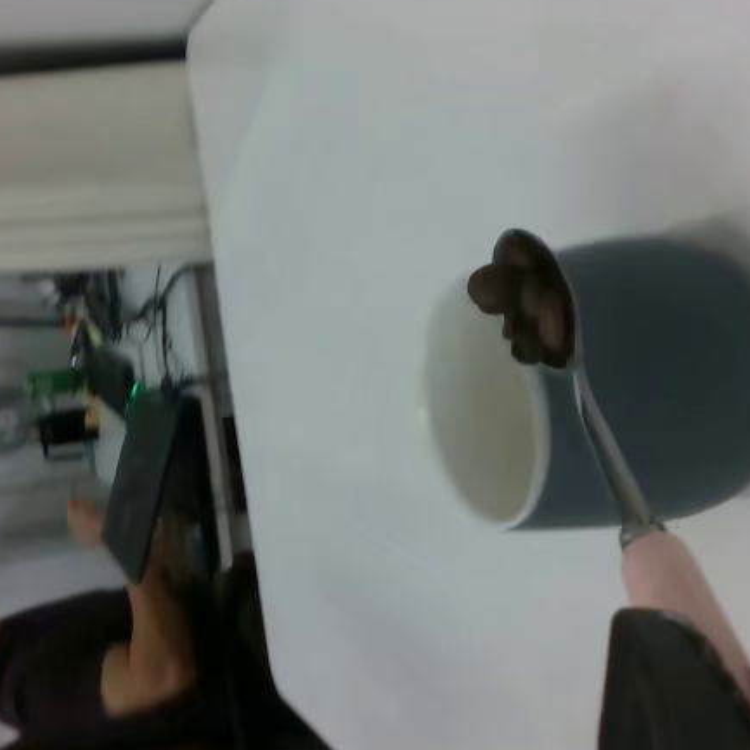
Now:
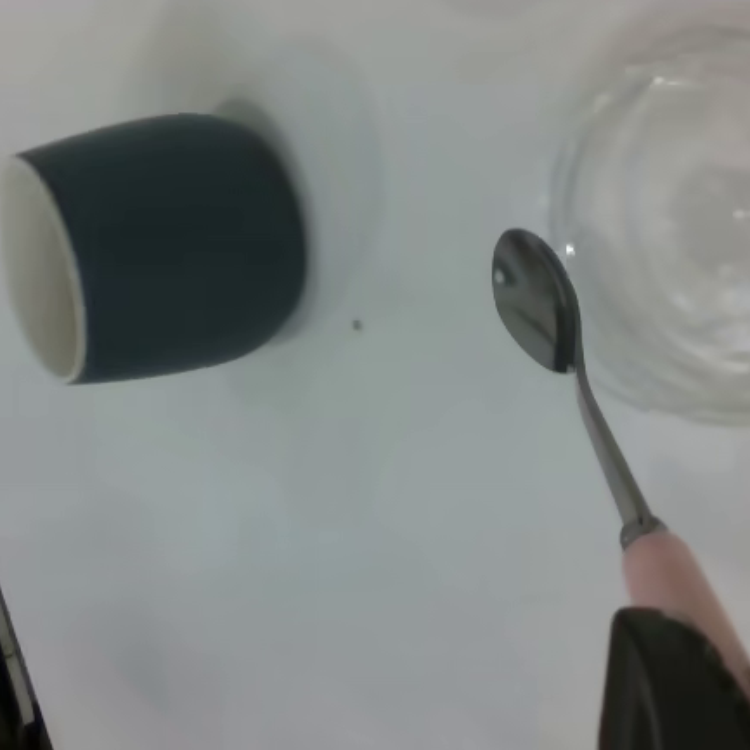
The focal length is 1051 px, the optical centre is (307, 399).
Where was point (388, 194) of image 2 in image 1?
out of view
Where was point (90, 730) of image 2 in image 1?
[317, 661]
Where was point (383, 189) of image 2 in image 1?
out of view
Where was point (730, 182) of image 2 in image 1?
out of view
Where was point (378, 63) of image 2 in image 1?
out of view
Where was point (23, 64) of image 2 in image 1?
[423, 42]
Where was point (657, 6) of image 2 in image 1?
out of view
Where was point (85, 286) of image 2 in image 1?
[547, 481]
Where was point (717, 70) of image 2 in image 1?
out of view
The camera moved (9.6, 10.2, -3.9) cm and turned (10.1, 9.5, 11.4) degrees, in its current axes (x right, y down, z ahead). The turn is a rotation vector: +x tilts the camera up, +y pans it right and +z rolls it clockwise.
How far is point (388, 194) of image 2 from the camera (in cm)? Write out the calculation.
Same point in image 1: out of view, so can't triangulate
Estimated depth: about 33.9 cm
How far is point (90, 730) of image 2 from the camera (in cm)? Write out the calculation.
Same point in image 1: (317, 661)
Lens distortion: small
With the camera's turn undone = (317, 661) rotated by (-10.1, -9.5, -11.4) degrees = (212, 882)
Parallax in y = 882 - 730 = 152 px
Pixels from centre = 882 - 399 = 483 px
Depth = (focal length * move down - pixels from centre * move ahead) / parallax = (1051 * 10.2 - 483 * (-3.9)) / 152 = (10720.2 - (-1883.7)) / 152 = 12603.9 / 152 = 82.9 cm
